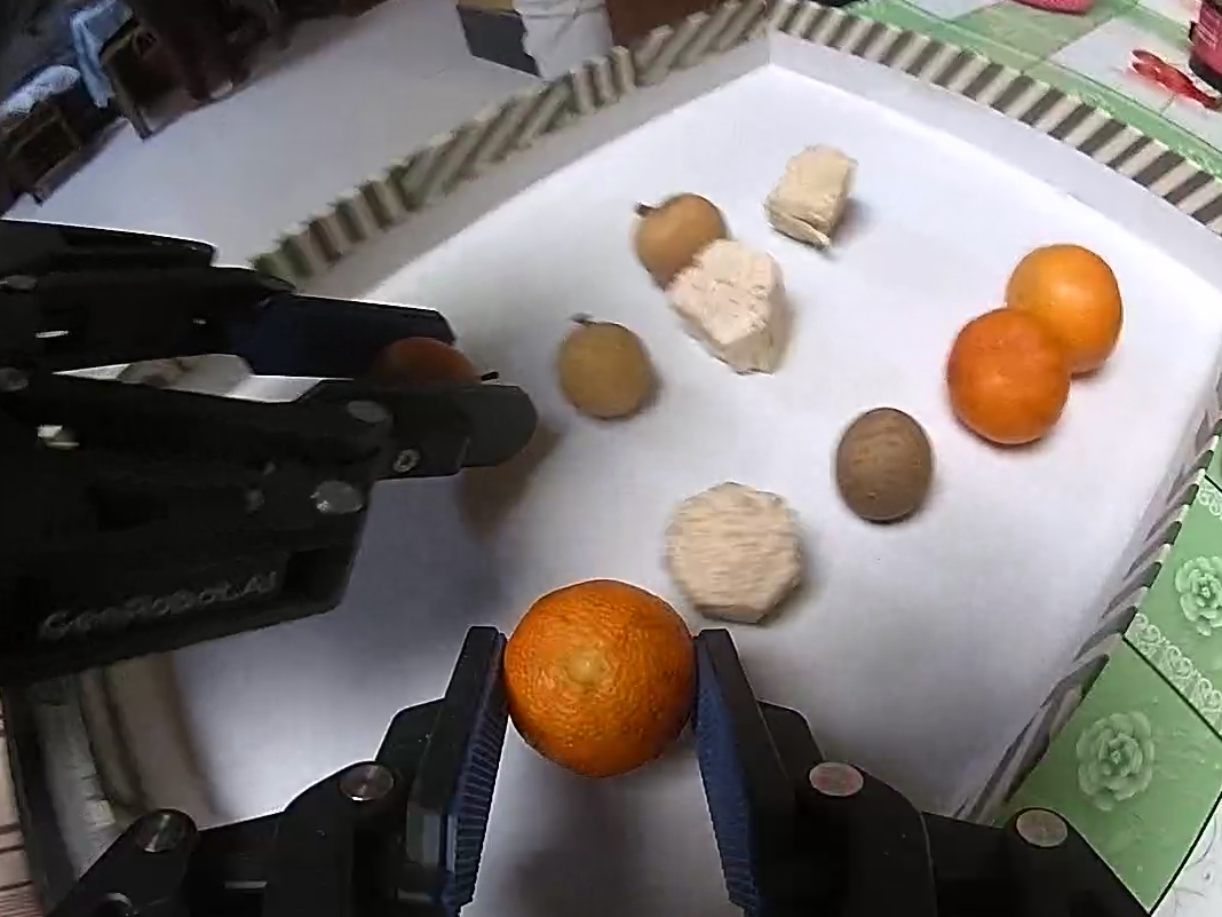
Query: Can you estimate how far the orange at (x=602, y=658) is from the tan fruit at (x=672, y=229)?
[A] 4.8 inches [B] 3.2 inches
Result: A
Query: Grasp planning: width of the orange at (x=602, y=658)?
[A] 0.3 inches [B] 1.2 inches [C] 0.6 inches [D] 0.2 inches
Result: B
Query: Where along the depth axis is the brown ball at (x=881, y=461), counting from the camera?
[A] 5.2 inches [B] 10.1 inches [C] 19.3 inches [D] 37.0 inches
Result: A
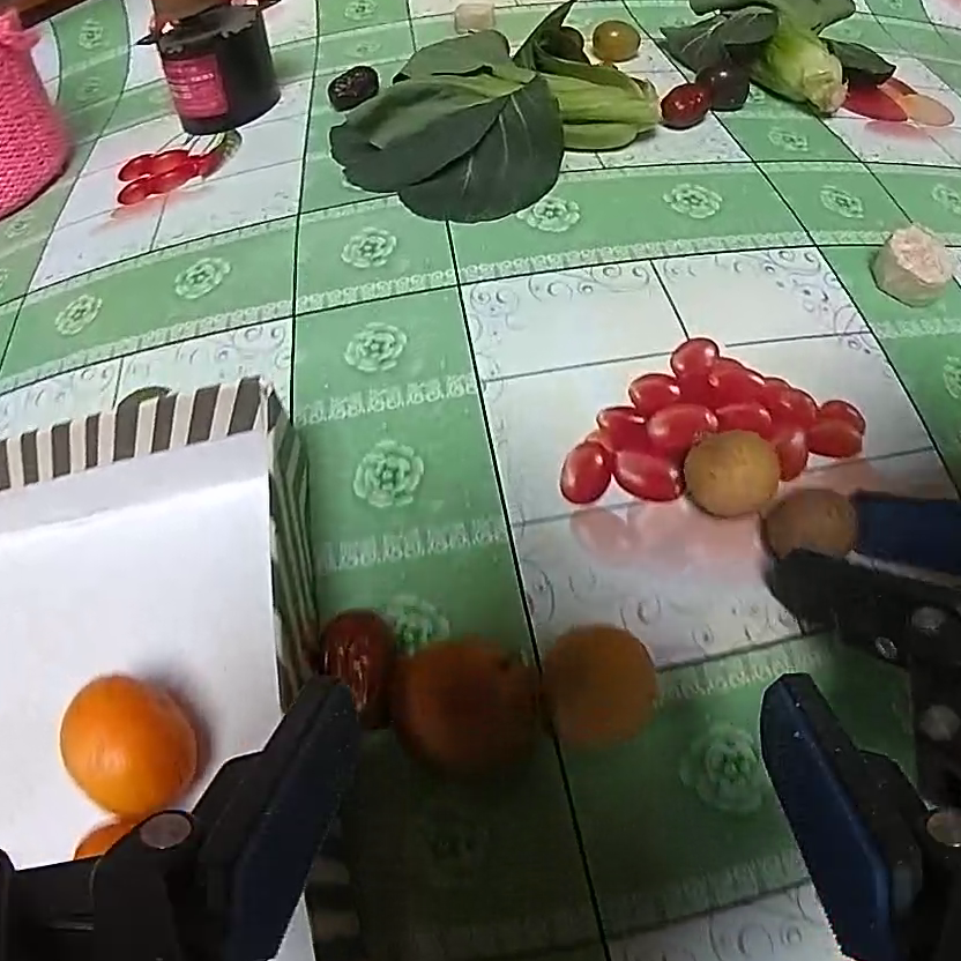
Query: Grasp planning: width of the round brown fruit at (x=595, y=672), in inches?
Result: 1.0 inches.
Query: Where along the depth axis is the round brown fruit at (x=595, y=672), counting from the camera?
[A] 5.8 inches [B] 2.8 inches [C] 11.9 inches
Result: A
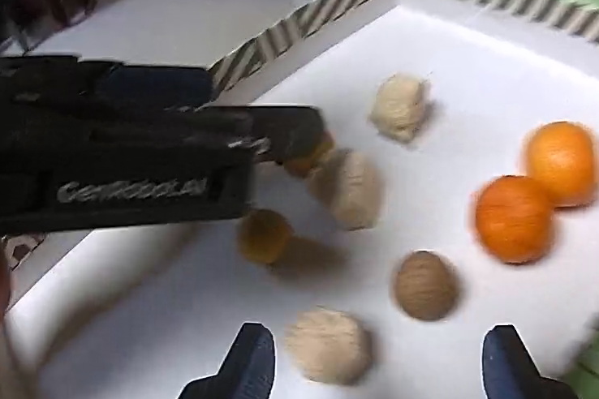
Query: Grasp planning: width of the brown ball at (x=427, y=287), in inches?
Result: 0.9 inches.
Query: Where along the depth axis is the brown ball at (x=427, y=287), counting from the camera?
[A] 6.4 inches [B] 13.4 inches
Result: A
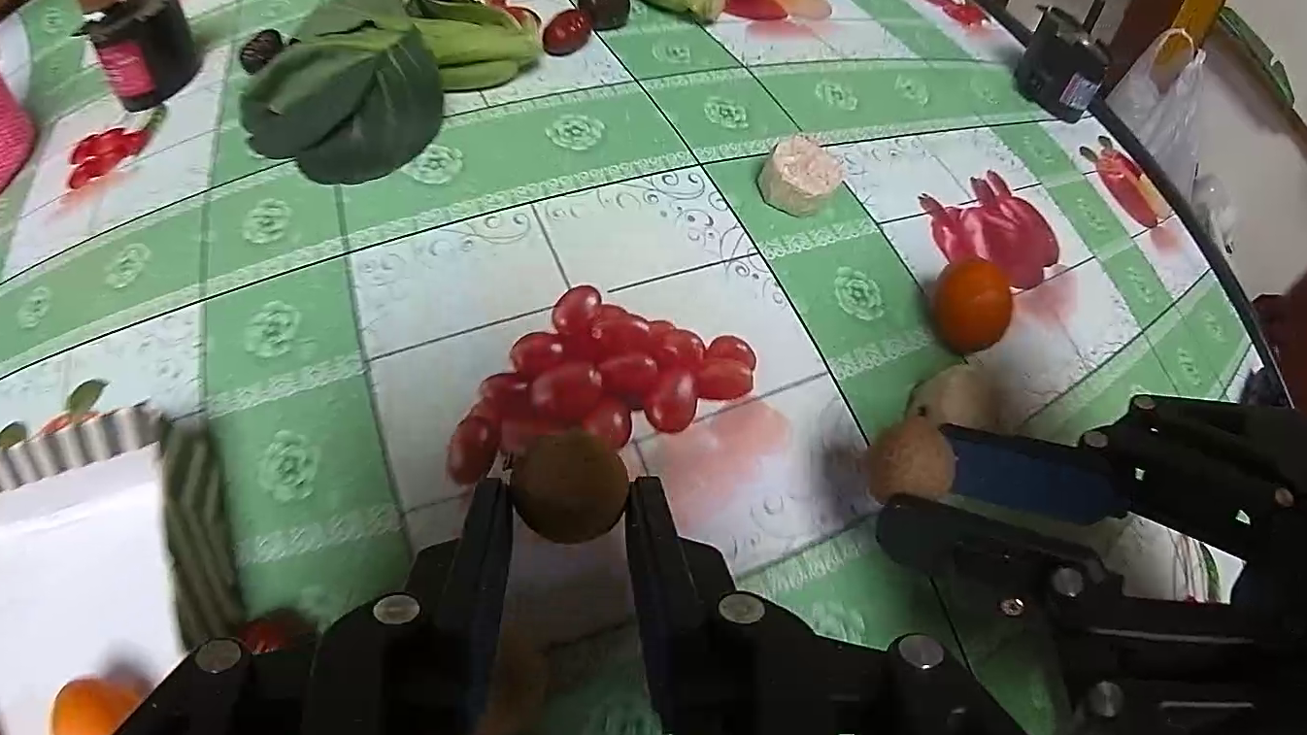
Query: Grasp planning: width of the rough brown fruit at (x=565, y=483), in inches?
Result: 0.9 inches.
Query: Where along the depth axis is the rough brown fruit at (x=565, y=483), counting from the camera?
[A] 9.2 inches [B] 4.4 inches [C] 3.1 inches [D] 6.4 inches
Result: B
